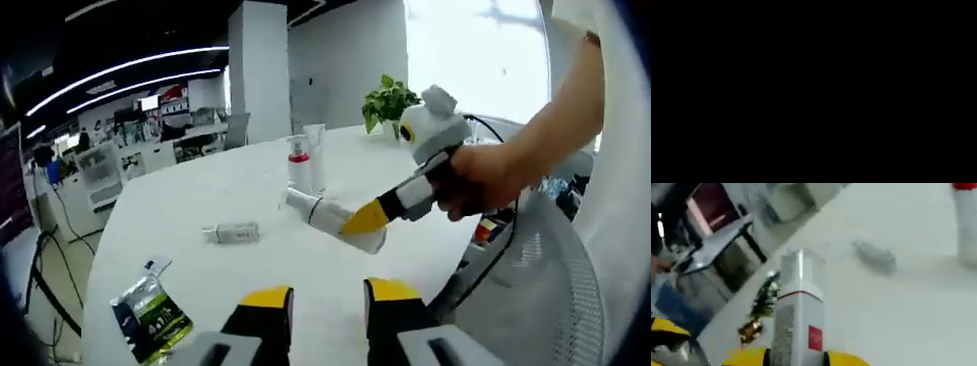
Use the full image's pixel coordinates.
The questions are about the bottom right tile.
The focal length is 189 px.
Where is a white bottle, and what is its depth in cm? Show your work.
Location: (798, 309)
Edges: (773, 334), (823, 336)
Span in the image = √((823 − 773)² + (336 − 334)²) = 50 px
Actual span ≈ 3.0 cm
Distance from the camera = focal length × actual span / span in the image = 189 × 3.0 / 50 = 11.3 cm
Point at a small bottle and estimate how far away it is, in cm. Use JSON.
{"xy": [876, 255], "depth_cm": 29.8}
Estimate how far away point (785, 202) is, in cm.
347.0
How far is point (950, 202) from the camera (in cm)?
33.1
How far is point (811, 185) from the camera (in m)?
2.743
